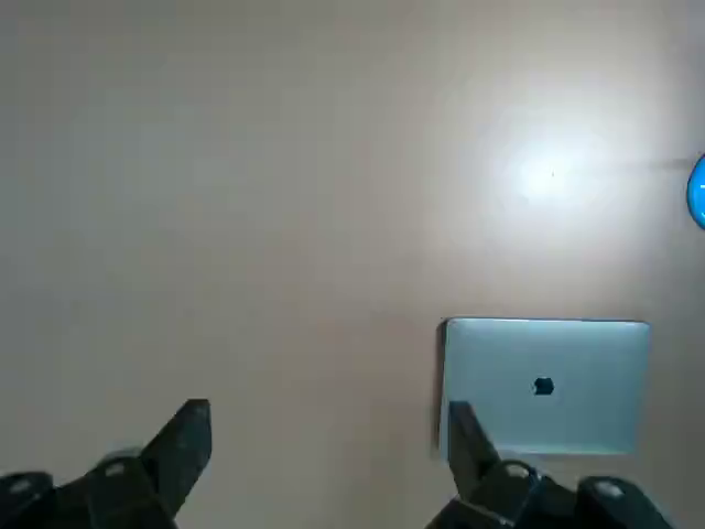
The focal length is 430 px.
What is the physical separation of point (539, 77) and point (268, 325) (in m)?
0.513

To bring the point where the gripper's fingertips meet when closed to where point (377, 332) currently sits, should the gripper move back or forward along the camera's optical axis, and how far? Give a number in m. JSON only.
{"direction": "forward", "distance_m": 0.469}

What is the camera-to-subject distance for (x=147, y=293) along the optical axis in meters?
0.613

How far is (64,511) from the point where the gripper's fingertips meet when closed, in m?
0.084

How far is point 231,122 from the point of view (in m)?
0.584

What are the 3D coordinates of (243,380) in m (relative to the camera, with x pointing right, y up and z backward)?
(-0.163, -0.163, -0.631)

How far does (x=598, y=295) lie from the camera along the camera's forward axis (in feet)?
2.045

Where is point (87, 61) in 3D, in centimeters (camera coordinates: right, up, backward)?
(-36.0, 28.2, -57.1)

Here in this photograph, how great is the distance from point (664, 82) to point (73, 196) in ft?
2.741

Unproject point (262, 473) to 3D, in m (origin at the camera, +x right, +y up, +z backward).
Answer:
(-0.141, -0.311, -0.651)

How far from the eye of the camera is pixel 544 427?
638 mm

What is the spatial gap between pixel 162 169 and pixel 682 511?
945 millimetres

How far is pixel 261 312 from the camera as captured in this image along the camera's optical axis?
24.35 inches

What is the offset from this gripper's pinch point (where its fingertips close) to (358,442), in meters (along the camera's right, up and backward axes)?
(0.014, -0.210, -0.491)

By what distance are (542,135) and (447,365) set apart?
1.154ft

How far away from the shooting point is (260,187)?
1.956ft

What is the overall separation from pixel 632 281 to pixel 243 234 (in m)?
0.568

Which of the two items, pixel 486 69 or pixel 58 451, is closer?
pixel 486 69

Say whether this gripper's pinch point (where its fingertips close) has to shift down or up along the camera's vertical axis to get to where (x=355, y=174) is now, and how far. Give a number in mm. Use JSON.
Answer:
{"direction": "up", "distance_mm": 184}

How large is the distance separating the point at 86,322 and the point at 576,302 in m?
0.717

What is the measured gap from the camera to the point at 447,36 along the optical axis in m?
0.572

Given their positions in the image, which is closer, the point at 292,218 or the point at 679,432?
the point at 292,218

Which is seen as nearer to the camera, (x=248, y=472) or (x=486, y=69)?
(x=486, y=69)

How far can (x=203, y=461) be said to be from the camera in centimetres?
14.0

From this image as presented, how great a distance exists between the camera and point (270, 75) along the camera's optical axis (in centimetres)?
57.6
